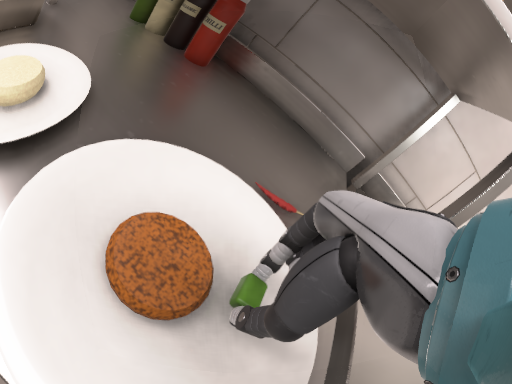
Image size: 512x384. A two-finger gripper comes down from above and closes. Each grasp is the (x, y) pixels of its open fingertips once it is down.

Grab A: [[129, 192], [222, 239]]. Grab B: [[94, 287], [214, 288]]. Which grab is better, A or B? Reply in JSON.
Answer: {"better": "B", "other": "slips"}

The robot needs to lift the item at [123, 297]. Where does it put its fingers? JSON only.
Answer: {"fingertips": [[112, 224], [204, 307]]}

